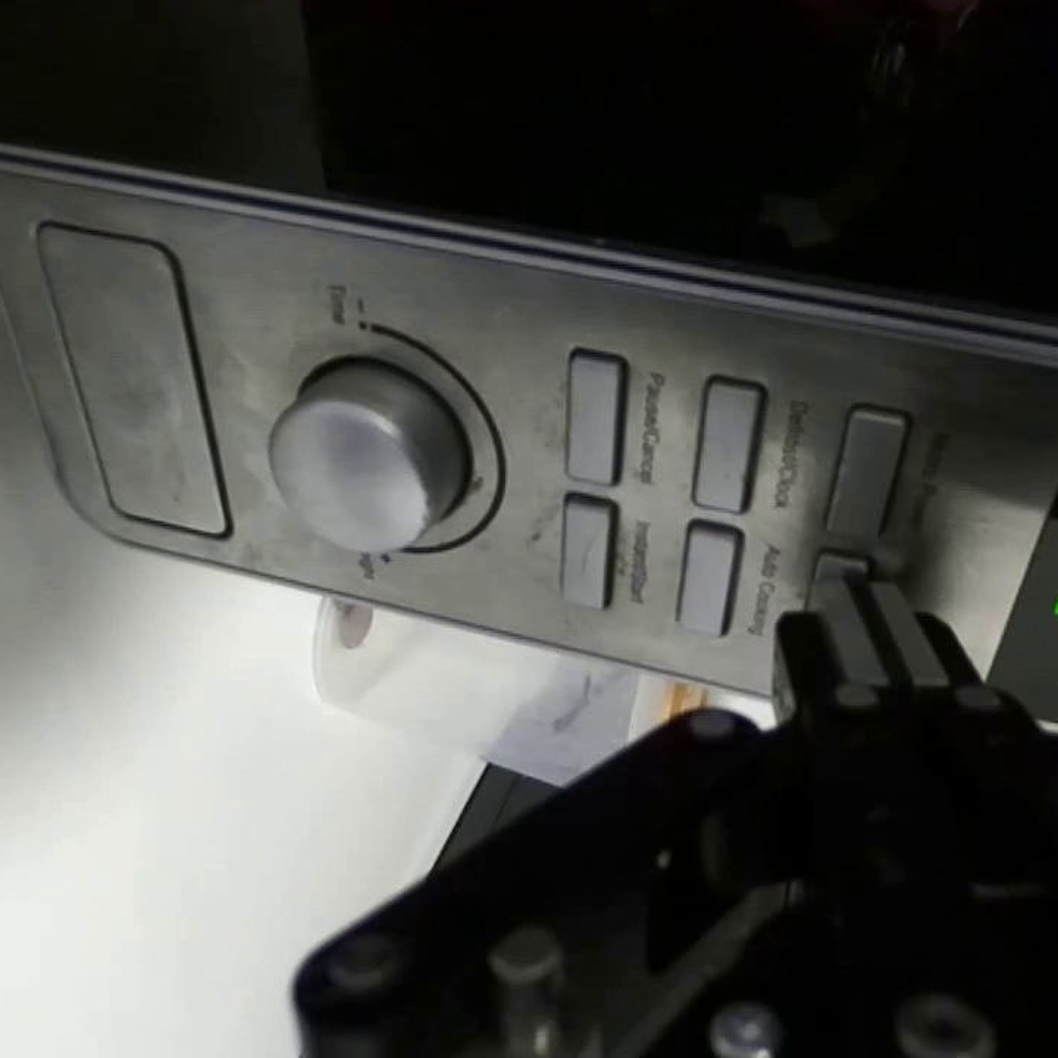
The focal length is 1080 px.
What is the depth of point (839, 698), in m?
0.126
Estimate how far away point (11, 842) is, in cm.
26.9
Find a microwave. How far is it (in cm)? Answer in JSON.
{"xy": [579, 318], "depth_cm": 15.9}
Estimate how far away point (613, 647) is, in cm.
19.6
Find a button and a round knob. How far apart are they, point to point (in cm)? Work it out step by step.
Button: pixel (736, 398), depth ≈ 16.0 cm
Round knob: pixel (371, 450), depth ≈ 17.2 cm
Difference in the image plane ≈ 5.8 cm
Depth difference = 17.2 − 16.0 = 1.2 cm
Distance = √(difference in the image plane² + depth difference²) = √(5.8² + 1.2²) = 5.9 cm
